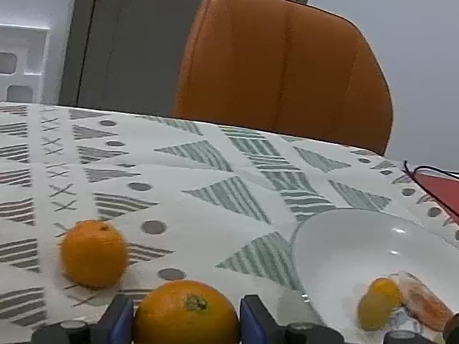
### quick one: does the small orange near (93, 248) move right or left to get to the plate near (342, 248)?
right

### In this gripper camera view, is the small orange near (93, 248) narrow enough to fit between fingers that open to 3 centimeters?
no

